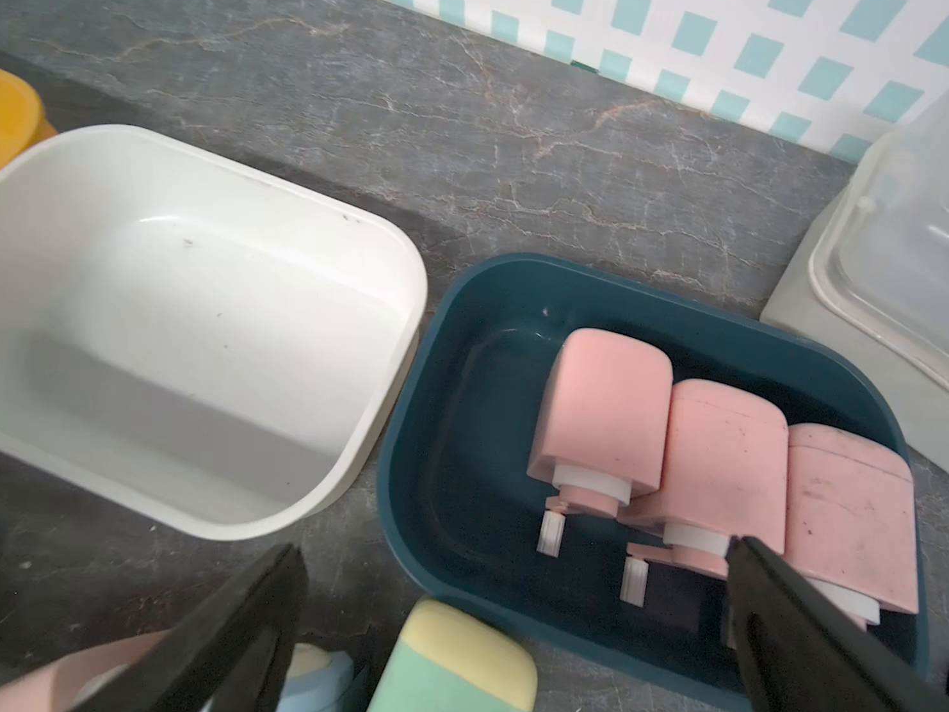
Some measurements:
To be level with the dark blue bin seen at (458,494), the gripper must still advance 11.8 centimetres.
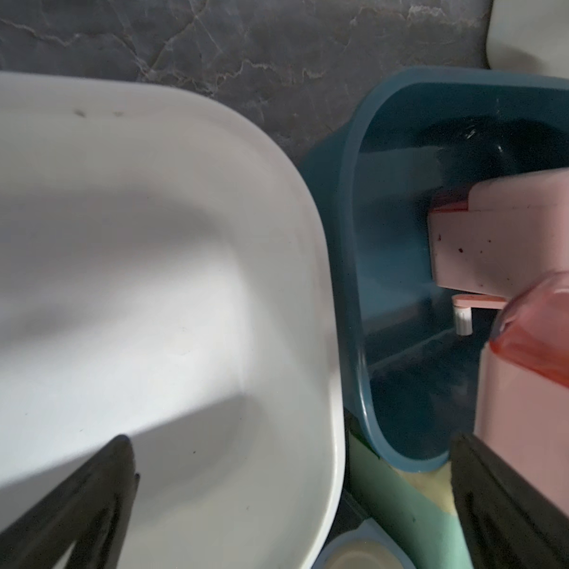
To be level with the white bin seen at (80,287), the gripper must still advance 5.0 centimetres.
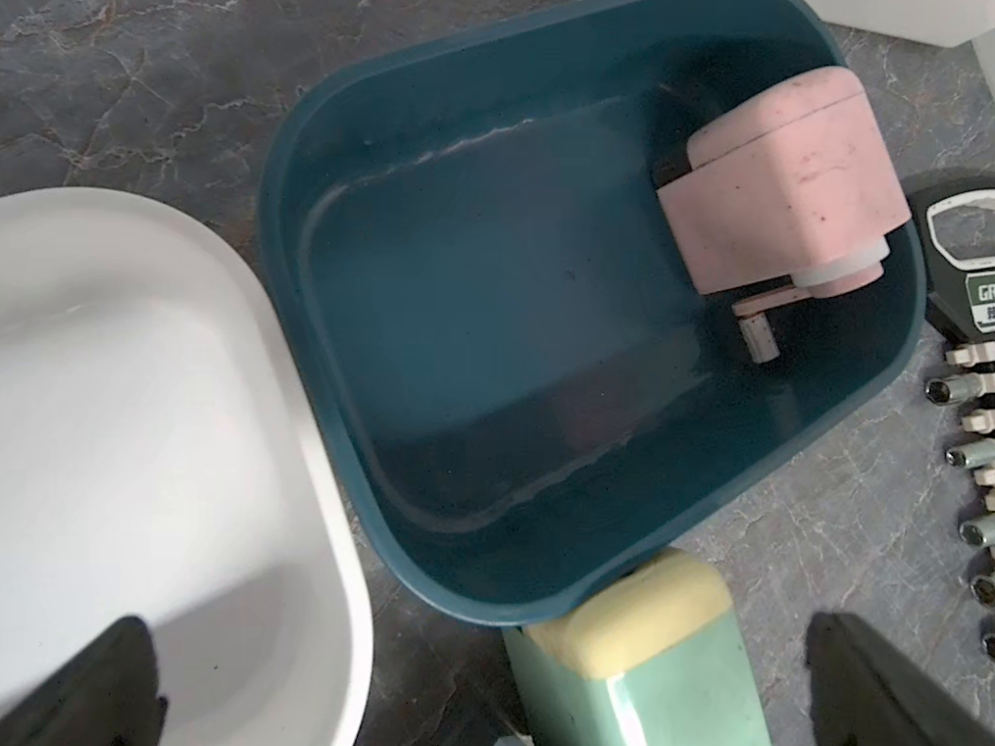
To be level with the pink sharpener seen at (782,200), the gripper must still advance 16.4 centimetres.
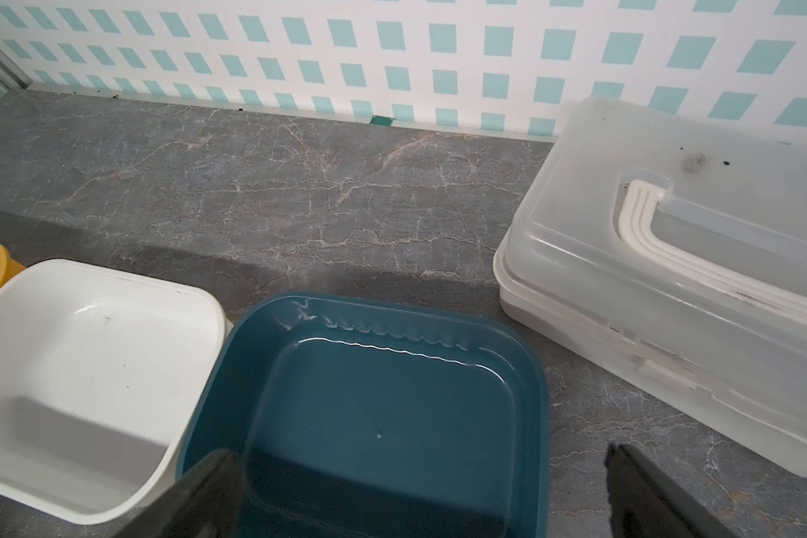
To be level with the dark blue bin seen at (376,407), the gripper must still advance 17.2 centimetres.
